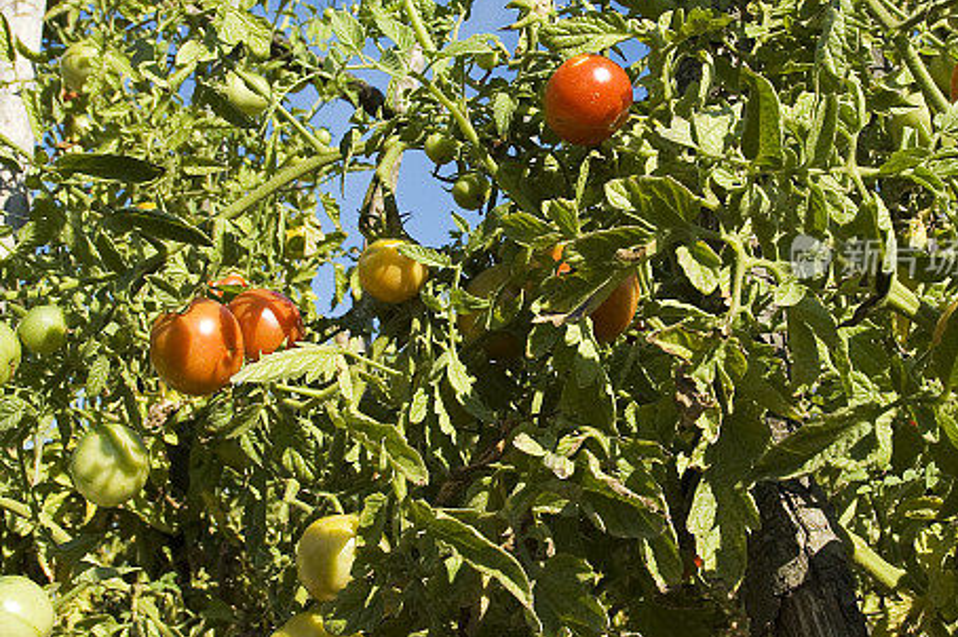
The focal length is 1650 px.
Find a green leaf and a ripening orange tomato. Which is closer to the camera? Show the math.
Green leaf: pixel (815, 441), depth ≈ 90.8 cm
Ripening orange tomato: pixel (197, 346), depth ≈ 111.9 cm
Depths: 90.8 < 111.9
Closer to the camera: green leaf
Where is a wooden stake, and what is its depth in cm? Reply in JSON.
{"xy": [800, 515], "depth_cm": 117.3}
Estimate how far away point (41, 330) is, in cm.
119.7
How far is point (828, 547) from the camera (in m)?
1.168
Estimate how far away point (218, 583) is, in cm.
169.3
